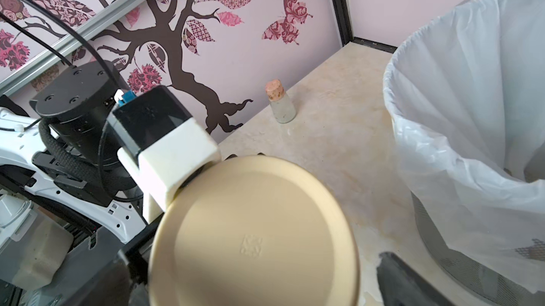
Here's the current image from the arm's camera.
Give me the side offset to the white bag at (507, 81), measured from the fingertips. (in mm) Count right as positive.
323
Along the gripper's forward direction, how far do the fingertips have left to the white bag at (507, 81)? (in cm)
25.7
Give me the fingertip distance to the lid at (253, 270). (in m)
0.002
